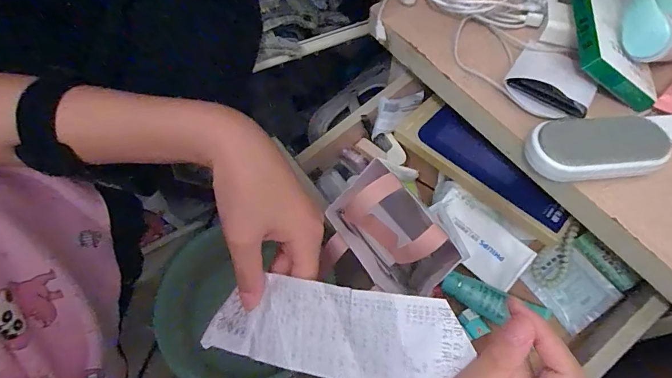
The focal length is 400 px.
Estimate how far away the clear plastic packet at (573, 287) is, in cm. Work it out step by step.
Edge pixels: (540, 251), (598, 318)
True size ≈ 9.9 cm
Size in the image = sqrt((598 - 540)^2 + (318 - 251)^2) = 89 px
Distance = focal length * true size / size in the image = 400 * 9.9 / 89 = 44.5 cm
